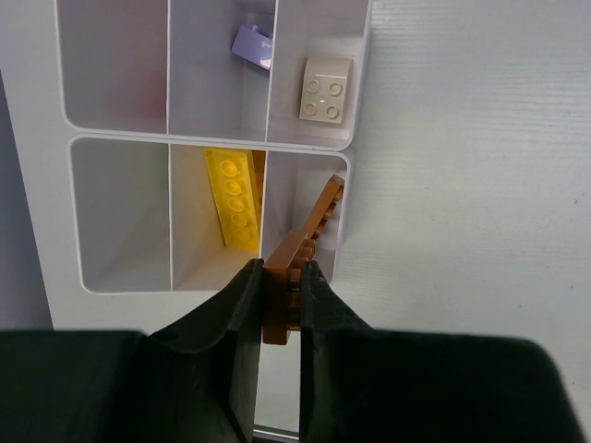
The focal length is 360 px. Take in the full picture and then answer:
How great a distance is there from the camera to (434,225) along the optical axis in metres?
0.29

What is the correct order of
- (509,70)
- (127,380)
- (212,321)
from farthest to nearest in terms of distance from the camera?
(509,70)
(212,321)
(127,380)

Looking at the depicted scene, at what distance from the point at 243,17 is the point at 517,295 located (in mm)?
306

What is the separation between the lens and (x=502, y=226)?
279mm

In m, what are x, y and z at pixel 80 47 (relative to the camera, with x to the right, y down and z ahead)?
(-0.109, -0.093, 0.185)

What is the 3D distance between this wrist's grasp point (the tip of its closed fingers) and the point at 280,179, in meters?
0.11

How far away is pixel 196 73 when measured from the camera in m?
0.21

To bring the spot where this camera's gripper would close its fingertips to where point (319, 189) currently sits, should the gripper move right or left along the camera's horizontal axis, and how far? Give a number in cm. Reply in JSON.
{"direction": "right", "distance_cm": 2.8}

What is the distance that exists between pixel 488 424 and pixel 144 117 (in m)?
0.26

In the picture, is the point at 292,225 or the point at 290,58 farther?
the point at 292,225

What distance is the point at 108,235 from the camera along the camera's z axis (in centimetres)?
22.7

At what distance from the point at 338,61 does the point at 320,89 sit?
2.6cm

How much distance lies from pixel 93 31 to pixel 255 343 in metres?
0.18

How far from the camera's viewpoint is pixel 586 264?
27.2cm

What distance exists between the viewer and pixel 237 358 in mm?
82

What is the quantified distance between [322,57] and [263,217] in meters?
0.14

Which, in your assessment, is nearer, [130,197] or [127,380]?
[127,380]

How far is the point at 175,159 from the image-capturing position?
0.672 feet

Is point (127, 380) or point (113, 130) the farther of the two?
point (113, 130)

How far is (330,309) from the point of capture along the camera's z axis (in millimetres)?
93

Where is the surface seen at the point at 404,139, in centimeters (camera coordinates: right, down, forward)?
(8.7, -6.7, 27.8)

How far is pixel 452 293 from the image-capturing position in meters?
0.30

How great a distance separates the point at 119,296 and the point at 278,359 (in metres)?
0.18

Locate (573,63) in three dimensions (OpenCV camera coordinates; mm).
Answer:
(190, -111, 241)

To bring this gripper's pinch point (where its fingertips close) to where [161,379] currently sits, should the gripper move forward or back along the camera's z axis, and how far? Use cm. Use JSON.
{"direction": "back", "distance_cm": 10.3}

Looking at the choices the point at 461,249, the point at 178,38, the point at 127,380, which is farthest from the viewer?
the point at 461,249

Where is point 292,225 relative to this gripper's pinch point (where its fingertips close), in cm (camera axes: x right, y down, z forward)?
(0.6, -1.8, 15.9)
